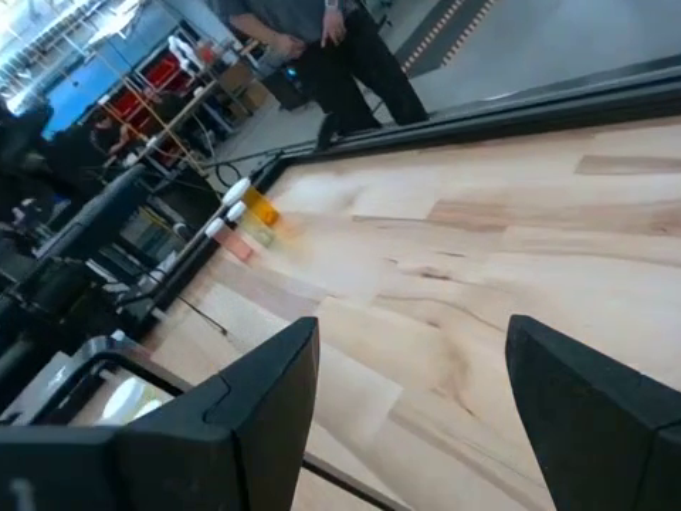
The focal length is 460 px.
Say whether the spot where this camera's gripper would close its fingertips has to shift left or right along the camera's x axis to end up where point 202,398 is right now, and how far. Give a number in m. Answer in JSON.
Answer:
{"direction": "left", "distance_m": 0.037}

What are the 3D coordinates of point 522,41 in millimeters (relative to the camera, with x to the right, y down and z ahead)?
(1022, -1196, 2492)

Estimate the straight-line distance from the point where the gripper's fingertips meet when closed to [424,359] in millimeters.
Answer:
182

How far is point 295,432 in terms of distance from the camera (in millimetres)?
85

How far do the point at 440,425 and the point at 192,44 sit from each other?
468.9 centimetres

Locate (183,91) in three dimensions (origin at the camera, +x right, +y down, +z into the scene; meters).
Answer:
(-1.441, -1.514, 4.309)

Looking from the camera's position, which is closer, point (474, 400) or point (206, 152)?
point (474, 400)

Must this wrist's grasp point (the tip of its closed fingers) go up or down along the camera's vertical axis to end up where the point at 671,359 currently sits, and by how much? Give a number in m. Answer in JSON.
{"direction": "down", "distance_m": 0.025}

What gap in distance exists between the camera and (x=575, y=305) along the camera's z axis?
23.2 cm

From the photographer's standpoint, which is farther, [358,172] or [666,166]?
[358,172]

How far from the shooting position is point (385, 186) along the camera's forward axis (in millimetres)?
479

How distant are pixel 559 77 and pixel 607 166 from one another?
2.025m

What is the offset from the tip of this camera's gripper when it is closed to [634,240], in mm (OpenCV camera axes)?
(140, -27, 125)

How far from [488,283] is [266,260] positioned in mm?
340

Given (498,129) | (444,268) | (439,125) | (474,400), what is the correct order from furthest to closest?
(439,125) → (498,129) → (444,268) → (474,400)

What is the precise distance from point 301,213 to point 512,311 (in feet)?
1.239

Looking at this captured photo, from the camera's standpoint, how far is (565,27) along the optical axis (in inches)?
89.62

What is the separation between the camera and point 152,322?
2.339 feet

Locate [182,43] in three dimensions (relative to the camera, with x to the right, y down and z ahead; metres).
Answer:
(-1.420, -1.913, 4.203)

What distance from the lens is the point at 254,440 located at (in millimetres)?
65

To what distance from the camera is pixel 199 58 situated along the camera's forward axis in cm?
429.1

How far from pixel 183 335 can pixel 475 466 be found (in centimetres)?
46.0

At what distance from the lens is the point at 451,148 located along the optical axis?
43.7 centimetres

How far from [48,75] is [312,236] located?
4403mm

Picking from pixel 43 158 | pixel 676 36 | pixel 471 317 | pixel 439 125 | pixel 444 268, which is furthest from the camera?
pixel 676 36

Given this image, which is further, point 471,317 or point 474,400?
point 471,317

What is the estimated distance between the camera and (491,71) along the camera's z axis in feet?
8.252
